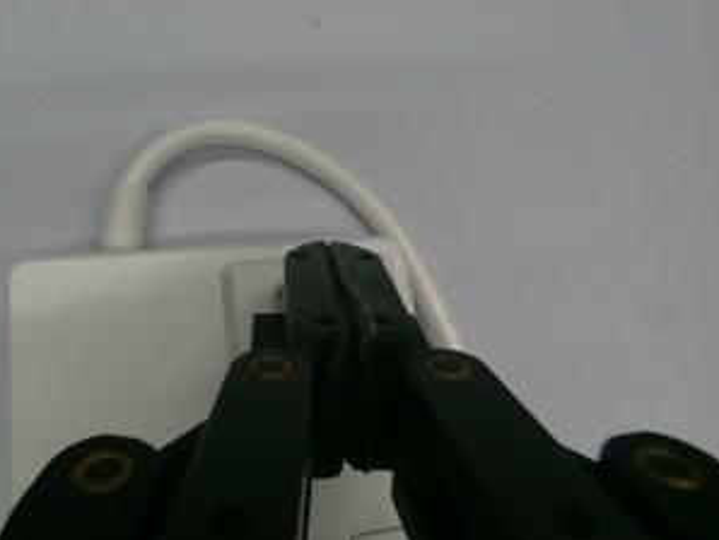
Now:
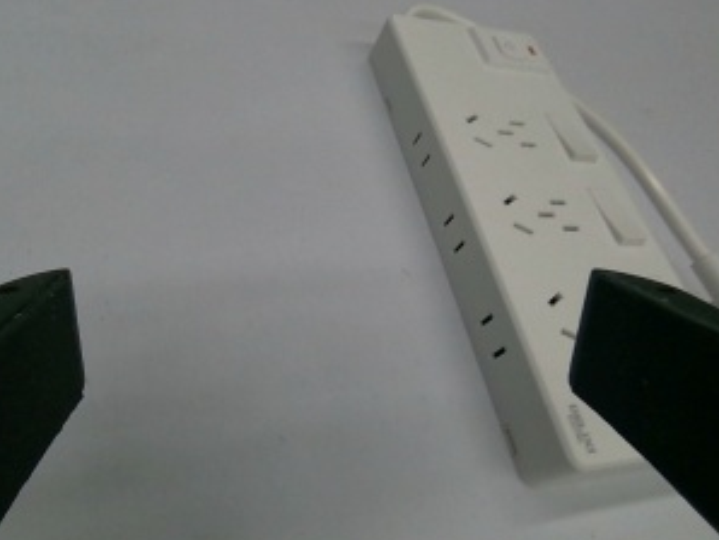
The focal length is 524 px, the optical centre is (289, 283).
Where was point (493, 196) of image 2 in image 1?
out of view
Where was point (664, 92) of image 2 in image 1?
[718, 242]
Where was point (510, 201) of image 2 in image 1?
out of view
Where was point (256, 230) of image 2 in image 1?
out of view
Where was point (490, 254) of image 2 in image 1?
out of view
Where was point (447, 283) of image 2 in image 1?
out of view
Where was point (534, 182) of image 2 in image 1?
out of view
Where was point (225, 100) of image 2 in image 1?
out of view
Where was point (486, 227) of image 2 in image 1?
out of view
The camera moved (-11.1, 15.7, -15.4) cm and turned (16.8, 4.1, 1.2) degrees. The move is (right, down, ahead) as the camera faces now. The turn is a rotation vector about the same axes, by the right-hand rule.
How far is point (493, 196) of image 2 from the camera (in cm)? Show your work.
Same point in image 1: out of view, so can't triangulate
Depth by eye ~ 20.3 cm
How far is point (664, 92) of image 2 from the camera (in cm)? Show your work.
Same point in image 1: (718, 242)
Lens distortion: small
With the camera's turn undone = (718, 242) rotated by (-16.8, -4.1, -1.2) degrees = (666, 387)
Disparity in y = 387 - 92 = 295 px
Pixels from centre = 387 - 283 = 104 px
Depth = (focal length * move down - pixels from centre * move ahead) / disparity = (524 * 15.7 - 104 * (-15.4)) / 295 = (8226.8 - (-1601.6)) / 295 = 9828.4 / 295 = 33.3 cm
